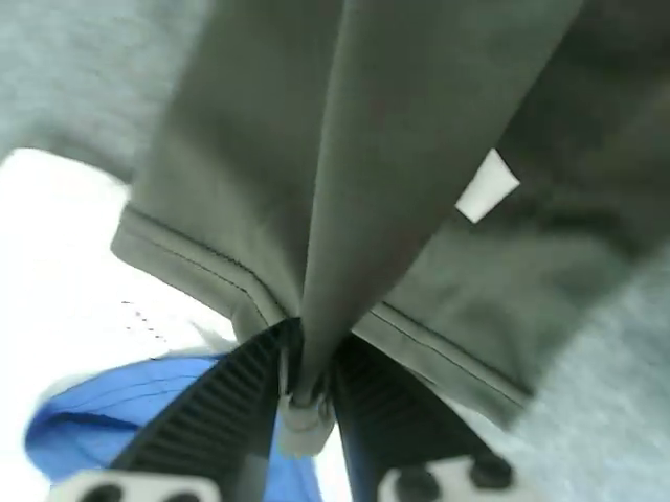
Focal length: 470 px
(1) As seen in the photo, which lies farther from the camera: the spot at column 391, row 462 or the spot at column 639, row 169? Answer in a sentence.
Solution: Seen from the camera, of the spot at column 391, row 462 and the spot at column 639, row 169 the further one is the spot at column 639, row 169.
